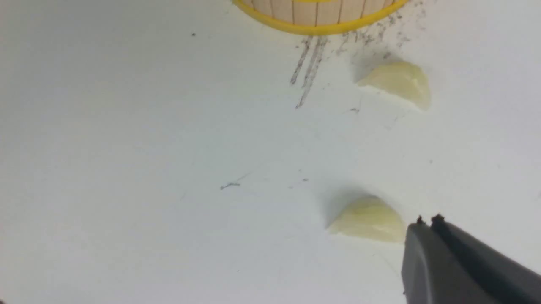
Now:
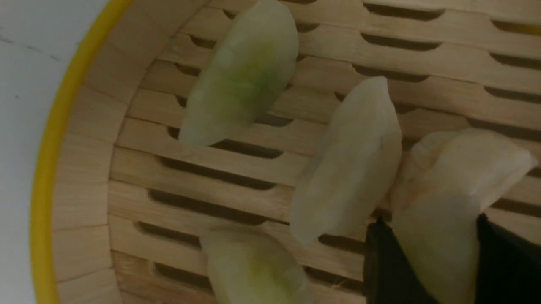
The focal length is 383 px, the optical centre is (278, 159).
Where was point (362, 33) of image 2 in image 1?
out of view
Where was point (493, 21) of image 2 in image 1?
out of view
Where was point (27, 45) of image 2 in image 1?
out of view
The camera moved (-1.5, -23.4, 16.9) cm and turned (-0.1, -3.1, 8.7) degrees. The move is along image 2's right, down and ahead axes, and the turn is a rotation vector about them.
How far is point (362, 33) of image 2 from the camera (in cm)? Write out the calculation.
In image 1: out of view, so can't triangulate
Depth by eye ≈ 15.9 cm
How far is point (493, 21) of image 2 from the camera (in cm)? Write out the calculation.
In image 1: out of view, so can't triangulate
Depth by eye ≈ 15.0 cm
